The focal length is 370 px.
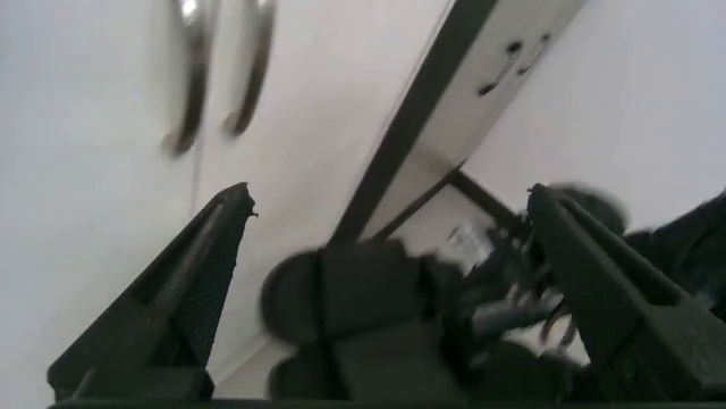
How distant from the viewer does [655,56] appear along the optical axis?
0.893 metres

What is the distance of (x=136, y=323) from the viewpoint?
0.240ft

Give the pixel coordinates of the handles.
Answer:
(194, 68)
